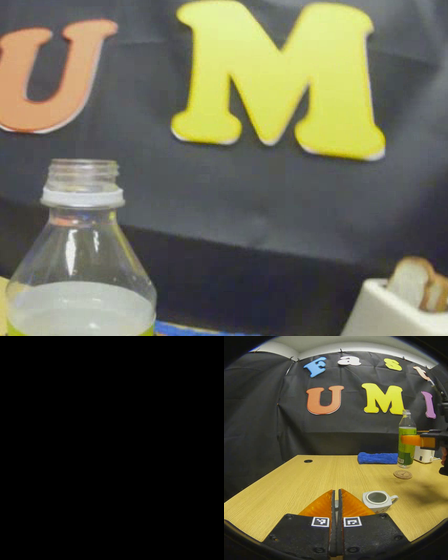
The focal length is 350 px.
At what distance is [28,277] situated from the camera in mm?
99

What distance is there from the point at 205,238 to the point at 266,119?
23.8 centimetres

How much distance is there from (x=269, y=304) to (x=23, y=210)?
19.95 inches

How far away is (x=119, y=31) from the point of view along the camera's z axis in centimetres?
62.6

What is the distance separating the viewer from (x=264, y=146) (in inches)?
21.47

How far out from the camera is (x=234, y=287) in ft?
1.718

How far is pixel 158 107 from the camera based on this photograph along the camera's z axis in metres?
0.580

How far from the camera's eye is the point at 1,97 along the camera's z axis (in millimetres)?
628

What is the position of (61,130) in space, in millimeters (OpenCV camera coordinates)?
(-309, -87, 591)

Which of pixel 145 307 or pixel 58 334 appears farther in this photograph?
pixel 145 307

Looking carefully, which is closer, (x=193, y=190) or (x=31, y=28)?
(x=193, y=190)

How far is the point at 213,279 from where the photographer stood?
52.7 centimetres

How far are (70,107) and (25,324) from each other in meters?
0.594

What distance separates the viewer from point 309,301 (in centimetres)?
50.7

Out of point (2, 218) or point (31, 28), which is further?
point (31, 28)

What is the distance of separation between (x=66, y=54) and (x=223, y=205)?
0.482 metres

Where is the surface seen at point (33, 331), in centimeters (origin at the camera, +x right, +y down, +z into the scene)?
(-6.0, 6.4, 8.8)

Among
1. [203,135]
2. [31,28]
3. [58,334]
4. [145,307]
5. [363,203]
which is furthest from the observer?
[31,28]

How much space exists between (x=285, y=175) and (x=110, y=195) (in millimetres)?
437

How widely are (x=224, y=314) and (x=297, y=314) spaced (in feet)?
0.413

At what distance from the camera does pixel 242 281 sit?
52.1 centimetres

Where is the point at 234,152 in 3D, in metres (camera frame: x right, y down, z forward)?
(0.018, -0.028, 0.551)

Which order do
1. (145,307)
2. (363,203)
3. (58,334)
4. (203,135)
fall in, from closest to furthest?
(58,334), (145,307), (363,203), (203,135)
